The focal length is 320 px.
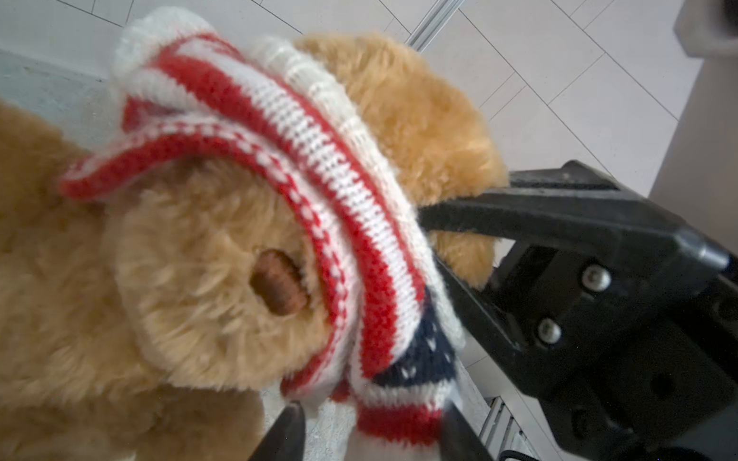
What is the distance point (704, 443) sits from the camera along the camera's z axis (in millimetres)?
80

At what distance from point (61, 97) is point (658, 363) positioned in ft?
1.955

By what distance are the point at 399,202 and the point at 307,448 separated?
37.1 cm

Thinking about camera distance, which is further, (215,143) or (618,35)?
(618,35)

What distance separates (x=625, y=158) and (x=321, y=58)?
2.314ft

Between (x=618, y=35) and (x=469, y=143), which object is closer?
(x=469, y=143)

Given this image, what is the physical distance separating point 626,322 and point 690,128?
64 millimetres

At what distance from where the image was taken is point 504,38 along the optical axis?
68.9 cm

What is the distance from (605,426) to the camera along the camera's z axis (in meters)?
0.089

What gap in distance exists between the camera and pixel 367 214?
0.068 meters

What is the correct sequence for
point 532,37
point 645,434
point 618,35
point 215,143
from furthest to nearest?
point 532,37
point 618,35
point 645,434
point 215,143

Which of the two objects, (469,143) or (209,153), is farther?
(469,143)

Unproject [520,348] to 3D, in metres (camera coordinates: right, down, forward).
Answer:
(0.051, 0.037, 0.106)

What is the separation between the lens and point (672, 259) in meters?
0.083

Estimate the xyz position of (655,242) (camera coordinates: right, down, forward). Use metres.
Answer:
(0.075, 0.003, 0.083)

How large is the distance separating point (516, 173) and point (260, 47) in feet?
0.297

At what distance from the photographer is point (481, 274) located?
0.109 meters

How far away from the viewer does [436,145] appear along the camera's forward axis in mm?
83

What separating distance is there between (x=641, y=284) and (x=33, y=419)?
16.6cm

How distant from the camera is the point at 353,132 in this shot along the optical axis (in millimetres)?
71

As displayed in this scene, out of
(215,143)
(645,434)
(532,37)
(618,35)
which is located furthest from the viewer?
(532,37)

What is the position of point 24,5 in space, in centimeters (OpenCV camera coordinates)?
(-41.3, -25.4, 38.4)

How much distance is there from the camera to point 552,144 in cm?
65.0
